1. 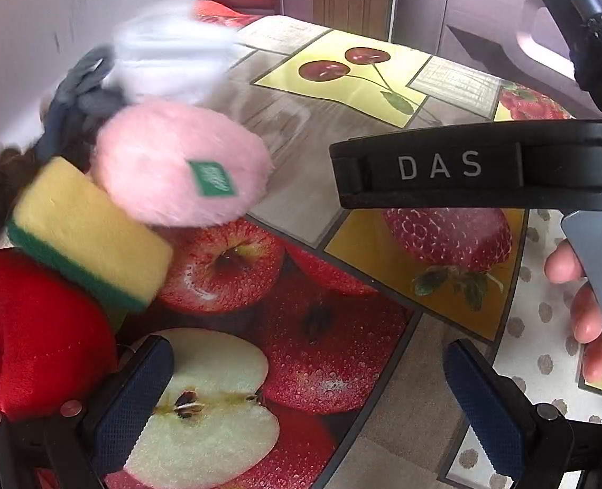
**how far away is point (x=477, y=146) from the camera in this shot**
0.063 m.

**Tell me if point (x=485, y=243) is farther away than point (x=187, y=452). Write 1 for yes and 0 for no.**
1

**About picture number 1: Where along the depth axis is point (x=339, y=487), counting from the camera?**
0.081 m.

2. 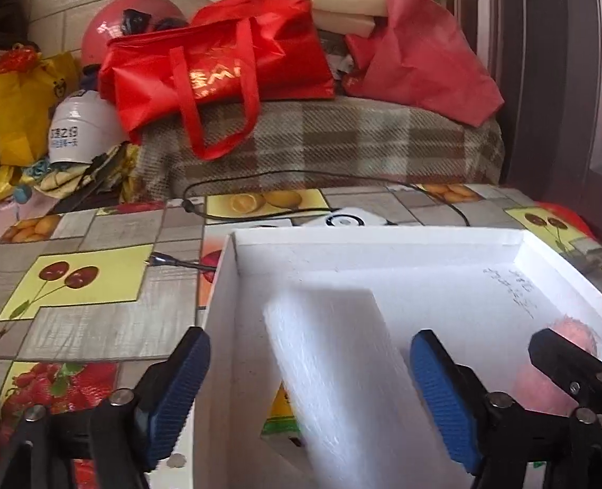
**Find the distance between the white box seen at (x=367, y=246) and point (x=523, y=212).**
0.330 m.

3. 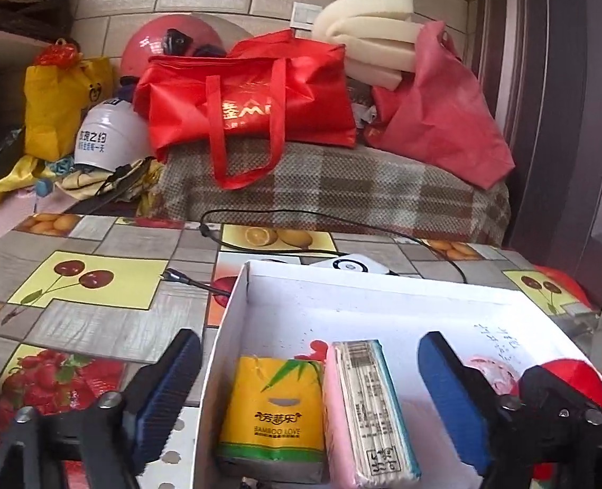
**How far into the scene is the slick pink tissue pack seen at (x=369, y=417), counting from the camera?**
0.118 m.

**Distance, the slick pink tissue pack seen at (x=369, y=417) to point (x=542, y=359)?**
0.241 m.

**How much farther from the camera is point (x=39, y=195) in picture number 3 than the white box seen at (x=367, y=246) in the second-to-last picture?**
0.224 m.

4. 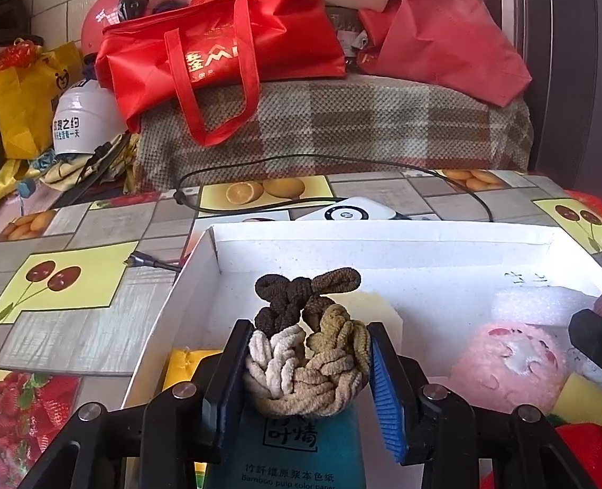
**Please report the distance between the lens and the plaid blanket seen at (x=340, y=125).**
0.489 m.

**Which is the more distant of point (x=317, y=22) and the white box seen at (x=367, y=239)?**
Point (x=317, y=22).

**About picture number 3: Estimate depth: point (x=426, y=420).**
0.180 m.

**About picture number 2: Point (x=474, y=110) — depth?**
0.501 m.

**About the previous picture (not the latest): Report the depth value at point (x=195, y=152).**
0.533 m.

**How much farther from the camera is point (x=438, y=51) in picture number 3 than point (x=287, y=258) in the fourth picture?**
0.270 m.

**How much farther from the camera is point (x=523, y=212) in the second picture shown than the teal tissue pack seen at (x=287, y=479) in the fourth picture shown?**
0.345 m.

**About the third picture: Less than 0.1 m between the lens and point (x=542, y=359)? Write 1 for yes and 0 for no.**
0

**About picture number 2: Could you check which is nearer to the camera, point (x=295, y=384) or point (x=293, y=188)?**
Point (x=295, y=384).

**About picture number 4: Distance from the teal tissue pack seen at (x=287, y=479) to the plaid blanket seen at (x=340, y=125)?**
0.491 m.

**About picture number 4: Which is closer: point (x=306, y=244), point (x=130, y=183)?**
Point (x=306, y=244).

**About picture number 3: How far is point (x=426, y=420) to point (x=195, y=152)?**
0.521 m.

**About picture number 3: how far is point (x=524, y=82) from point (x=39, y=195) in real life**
1.104 m.

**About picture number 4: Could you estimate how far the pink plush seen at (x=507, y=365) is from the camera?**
0.113 m.

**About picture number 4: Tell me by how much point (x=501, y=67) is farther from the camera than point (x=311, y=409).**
0.316 m.

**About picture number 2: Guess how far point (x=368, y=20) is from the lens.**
0.551 m.

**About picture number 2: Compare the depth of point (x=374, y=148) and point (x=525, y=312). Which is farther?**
Point (x=374, y=148).

